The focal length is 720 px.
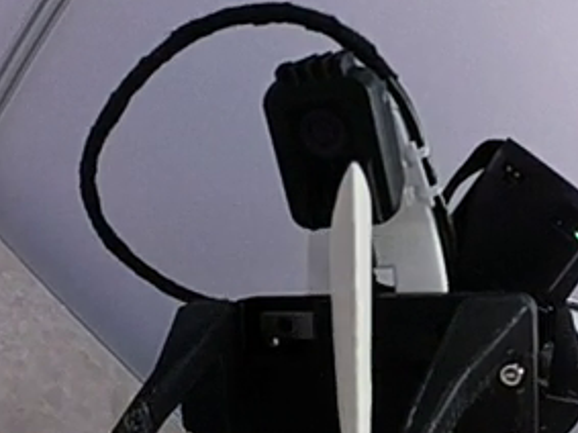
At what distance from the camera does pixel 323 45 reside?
0.783 meters

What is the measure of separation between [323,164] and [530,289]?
137 millimetres

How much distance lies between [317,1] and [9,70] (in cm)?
41.8

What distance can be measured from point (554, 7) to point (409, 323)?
599 mm

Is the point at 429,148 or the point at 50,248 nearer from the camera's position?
the point at 429,148

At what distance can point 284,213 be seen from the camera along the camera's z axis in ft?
2.629

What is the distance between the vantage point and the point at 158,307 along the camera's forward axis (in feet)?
2.808

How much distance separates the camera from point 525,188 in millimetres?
303

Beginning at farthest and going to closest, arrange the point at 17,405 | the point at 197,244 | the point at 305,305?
1. the point at 197,244
2. the point at 17,405
3. the point at 305,305

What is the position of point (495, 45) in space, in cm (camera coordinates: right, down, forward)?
(21.5, -18.1, 72.7)

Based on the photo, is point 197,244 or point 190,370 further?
point 197,244

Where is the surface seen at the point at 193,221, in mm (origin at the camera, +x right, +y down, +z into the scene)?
(-112, 6, 836)

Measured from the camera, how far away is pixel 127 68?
86.3cm

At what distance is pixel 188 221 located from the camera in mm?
838

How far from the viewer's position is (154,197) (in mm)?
852

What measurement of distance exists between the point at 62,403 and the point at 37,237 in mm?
316

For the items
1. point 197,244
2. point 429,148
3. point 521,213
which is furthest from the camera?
point 197,244

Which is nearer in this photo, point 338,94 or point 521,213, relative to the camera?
point 338,94

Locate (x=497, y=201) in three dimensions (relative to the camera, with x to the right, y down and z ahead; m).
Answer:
(0.090, -0.007, 0.305)

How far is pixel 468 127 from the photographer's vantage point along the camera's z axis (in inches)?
29.05

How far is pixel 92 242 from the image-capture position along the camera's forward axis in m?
0.882

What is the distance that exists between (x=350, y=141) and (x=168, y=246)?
65.3 cm

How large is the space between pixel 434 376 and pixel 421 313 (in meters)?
0.028
